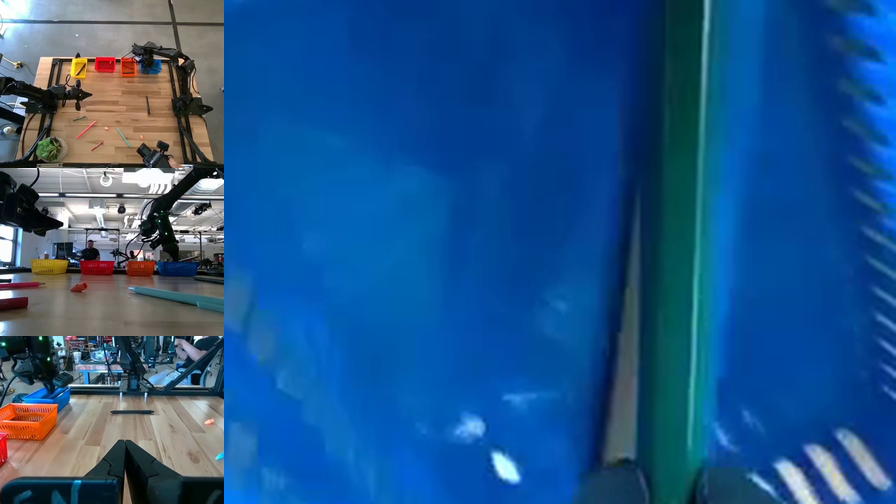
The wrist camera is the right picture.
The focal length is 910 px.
How far is the blue bin at [377, 260] from where the picture was taken? Report lengths in meters. Answer: Roughly 0.14m.
How far into the scene is point [489, 29], counting from the camera? Report lengths in meters. Answer: Roughly 0.13m.
I need to know which of point [754, 204] and point [309, 21] is farther from the camera. Answer: Point [754, 204].
Next, the distance between point [295, 215] and point [605, 62]. Report lengths in meters. Answer: Roughly 0.05m.
Under 0.1m from the camera, point [784, 396]? Answer: No.
Kindly provide the distance between the blue bin at [377, 260] and point [784, 396]. Report lengths in meters. Answer: Roughly 0.08m.
